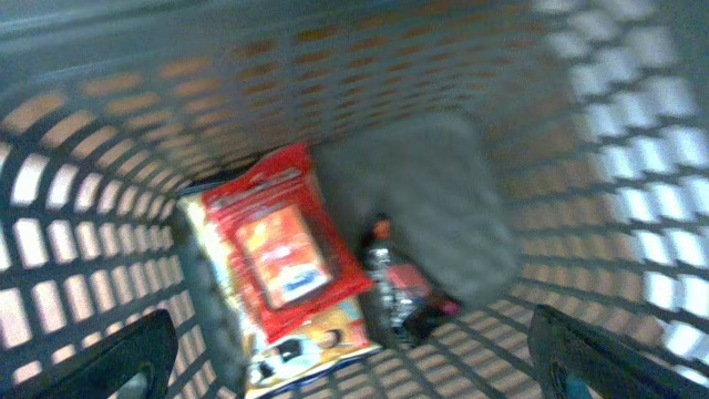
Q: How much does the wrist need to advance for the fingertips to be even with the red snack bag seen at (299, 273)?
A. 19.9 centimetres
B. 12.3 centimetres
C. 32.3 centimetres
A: A. 19.9 centimetres
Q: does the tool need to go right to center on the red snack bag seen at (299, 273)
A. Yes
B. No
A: B. No
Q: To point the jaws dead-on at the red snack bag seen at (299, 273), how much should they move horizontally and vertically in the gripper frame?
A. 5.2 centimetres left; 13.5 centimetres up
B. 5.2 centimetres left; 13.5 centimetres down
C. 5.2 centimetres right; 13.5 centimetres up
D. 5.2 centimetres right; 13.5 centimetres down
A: B. 5.2 centimetres left; 13.5 centimetres down
